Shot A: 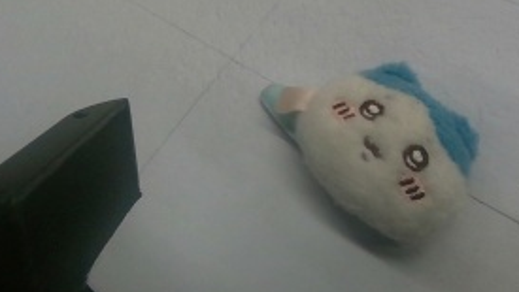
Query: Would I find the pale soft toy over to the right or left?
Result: right
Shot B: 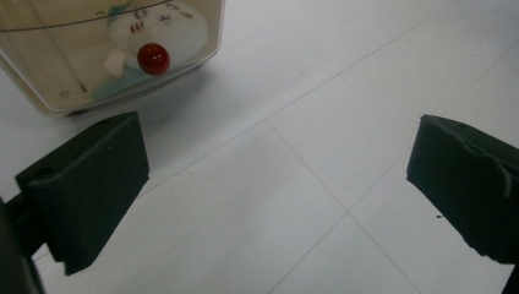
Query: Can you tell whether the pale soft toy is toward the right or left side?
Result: left
